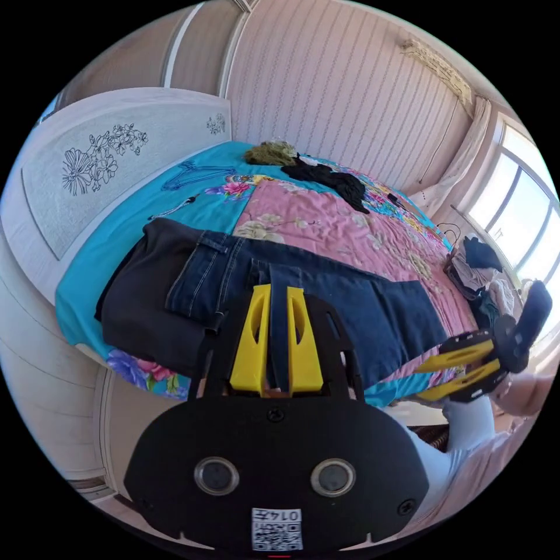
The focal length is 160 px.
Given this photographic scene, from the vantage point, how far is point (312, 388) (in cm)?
6.1

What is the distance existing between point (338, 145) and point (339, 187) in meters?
1.311

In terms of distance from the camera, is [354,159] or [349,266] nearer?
[349,266]

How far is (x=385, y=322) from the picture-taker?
1.258ft

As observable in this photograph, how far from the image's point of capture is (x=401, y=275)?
23.83 inches

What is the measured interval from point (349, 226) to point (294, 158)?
102.3 cm

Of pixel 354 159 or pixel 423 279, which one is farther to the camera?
pixel 354 159

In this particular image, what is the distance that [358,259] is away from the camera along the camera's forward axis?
0.564 m

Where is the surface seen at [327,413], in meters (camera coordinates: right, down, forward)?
(0.016, 0.045, 0.046)

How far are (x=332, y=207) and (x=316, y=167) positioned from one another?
66.6 cm

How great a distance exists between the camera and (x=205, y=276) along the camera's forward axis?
30.5 cm

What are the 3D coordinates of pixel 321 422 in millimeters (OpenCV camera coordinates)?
(13, 46, 43)

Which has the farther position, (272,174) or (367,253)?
(272,174)

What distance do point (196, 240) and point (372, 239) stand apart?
2.454 ft

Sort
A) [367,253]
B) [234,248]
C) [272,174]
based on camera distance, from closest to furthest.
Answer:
1. [234,248]
2. [367,253]
3. [272,174]

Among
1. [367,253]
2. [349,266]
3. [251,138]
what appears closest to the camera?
[349,266]

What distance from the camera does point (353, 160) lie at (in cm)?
172.0

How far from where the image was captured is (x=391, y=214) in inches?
42.13

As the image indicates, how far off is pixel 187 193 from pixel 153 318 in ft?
2.171

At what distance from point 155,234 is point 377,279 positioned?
2.224 ft

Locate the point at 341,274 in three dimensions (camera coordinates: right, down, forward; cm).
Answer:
(17.1, -3.1, 45.5)

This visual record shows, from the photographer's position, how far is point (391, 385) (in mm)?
354

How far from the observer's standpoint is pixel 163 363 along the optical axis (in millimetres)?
254
